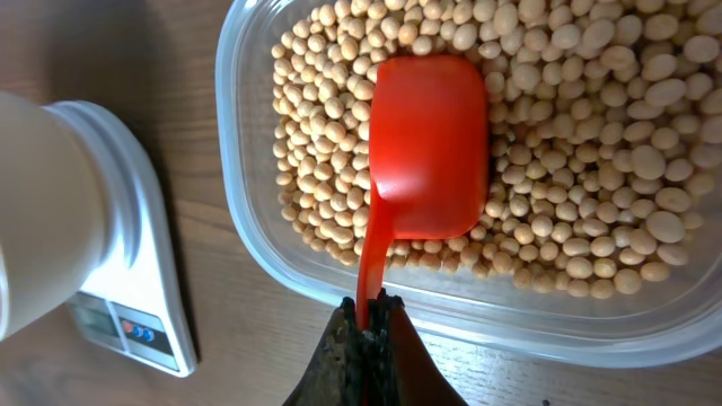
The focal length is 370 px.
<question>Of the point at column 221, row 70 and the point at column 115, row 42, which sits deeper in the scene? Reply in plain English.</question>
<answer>Farther: the point at column 115, row 42</answer>
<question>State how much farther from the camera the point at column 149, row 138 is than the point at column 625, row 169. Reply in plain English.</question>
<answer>Depth difference is 6.8 inches.</answer>
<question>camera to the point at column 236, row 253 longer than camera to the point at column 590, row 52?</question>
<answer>Yes.</answer>
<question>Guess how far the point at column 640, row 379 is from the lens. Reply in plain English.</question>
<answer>That's 6.2 inches.</answer>
